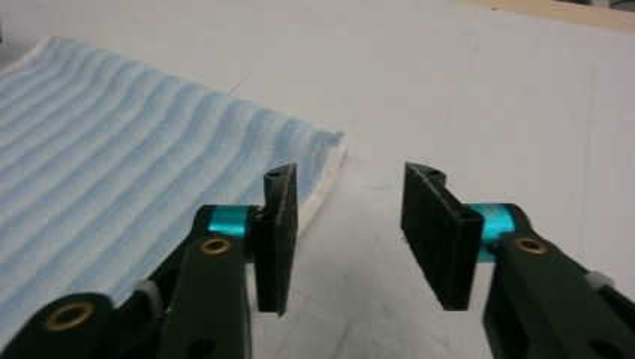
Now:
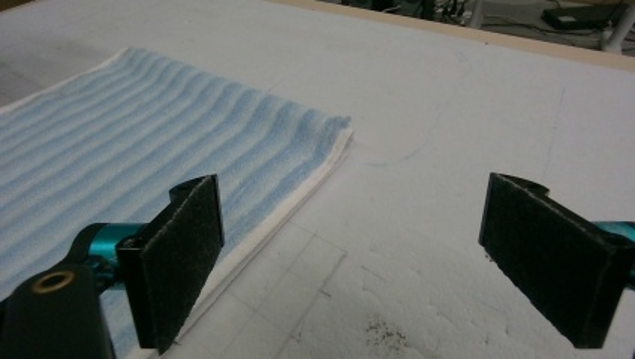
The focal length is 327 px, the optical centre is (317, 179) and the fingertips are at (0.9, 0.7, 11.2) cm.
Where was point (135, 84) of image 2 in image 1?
[63, 89]
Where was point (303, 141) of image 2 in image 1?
[284, 163]
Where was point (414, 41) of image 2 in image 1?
[408, 10]
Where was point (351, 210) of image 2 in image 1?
[352, 259]
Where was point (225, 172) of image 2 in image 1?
[185, 216]
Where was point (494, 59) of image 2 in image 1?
[505, 29]
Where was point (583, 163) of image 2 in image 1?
[629, 169]
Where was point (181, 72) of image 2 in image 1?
[121, 71]
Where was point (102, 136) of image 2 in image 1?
[20, 172]
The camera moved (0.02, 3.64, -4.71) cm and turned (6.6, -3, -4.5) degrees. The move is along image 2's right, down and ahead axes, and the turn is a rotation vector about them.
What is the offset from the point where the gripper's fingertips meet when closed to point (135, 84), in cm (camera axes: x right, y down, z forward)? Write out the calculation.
Same point in image 1: (63, 89)
Lens distortion: small
Corrected for the turn = (63, 89) rotated by (-6.6, 3, 4.5) degrees = (101, 113)
Disparity in x = 101 - 135 = -34 px
Pixels from centre = 101 - 317 = -216 px
Depth = (focal length · move right - pixels from centre · move ahead) / disparity = (327 · 0.02 - (-216) · (-4.71)) / (-34) = (6.54 - 1017.36) / (-34) = -1010.82 / (-34) = 29.7 cm
Right of the camera ≈ -16.7 cm
Down from the camera ≈ -8.7 cm
Offset = (right, down, depth) - fingertips = (-16.7, -8.7, 29.7) - (0.9, 0.7, 11.2) = (-17.6, -9.4, 18.5) cm
Between the fingers? no
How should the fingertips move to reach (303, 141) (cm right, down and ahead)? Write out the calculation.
Same point in image 1: (284, 163)
Lens distortion: small
Corrected for the turn = (284, 163) rotated by (-6.6, 3, 4.5) degrees = (301, 199)
Disparity in y = 199 - 141 = 58 px
Pixels from centre = 199 - 179 = 20 px
Depth = (focal length · move down - pixels from centre · move ahead) / disparity = (327 · 3.64 - 20 · (-4.71)) / 58 = (1190.28 - (-94.2)) / 58 = 1284.48 / 58 = 22.1 cm
Right of the camera = (x - centre x) · depth / focal length = (303 - 317) · 22.1 / 327 = -0.9 cm
Down from the camera = (y - centre y) · depth / focal length = (141 - 179) · 22.1 / 327 = -2.6 cm
Offset = (right, down, depth) - fingertips = (-0.9, -2.6, 22.1) - (0.9, 0.7, 11.2) = (-1.8, -3.3, 10.9) cm
Between the fingers? no
